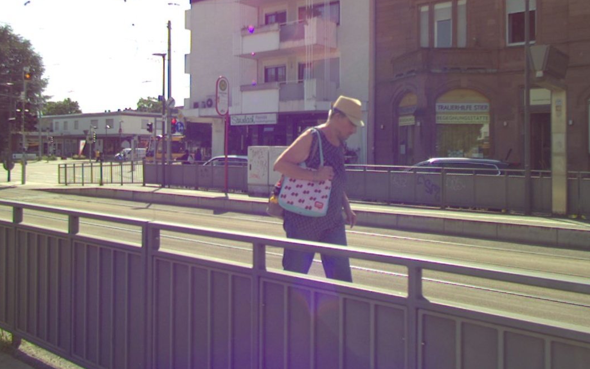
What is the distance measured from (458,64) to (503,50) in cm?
174

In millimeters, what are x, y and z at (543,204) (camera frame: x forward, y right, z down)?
(12381, 5193, 369)

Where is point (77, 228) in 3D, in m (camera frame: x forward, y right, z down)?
(11.25, -4.44, 0.87)

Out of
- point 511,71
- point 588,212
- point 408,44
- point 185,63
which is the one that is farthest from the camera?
point 185,63

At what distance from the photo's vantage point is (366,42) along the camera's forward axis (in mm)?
25670

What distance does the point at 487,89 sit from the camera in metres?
22.3

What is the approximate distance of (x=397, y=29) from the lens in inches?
974

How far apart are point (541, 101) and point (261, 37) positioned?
504 inches

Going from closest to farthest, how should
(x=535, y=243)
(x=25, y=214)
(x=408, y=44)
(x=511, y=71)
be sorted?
(x=535, y=243)
(x=25, y=214)
(x=511, y=71)
(x=408, y=44)

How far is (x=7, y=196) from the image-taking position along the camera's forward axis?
62.2 feet

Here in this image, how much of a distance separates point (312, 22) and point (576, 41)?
10.5m

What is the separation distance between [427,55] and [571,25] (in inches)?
198

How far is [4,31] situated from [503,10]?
71427 millimetres

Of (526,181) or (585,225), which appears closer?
(585,225)

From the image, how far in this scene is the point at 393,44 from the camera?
81.6ft

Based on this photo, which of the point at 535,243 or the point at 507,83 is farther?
the point at 507,83

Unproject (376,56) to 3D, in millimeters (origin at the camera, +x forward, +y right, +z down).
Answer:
(25385, 3661, -5644)

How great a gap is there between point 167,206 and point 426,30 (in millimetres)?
14227

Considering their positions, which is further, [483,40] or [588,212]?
[483,40]

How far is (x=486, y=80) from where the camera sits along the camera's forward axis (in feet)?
73.1

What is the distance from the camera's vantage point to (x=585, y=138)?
2064cm

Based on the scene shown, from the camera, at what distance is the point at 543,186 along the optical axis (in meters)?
12.4

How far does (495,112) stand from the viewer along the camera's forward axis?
2238 centimetres
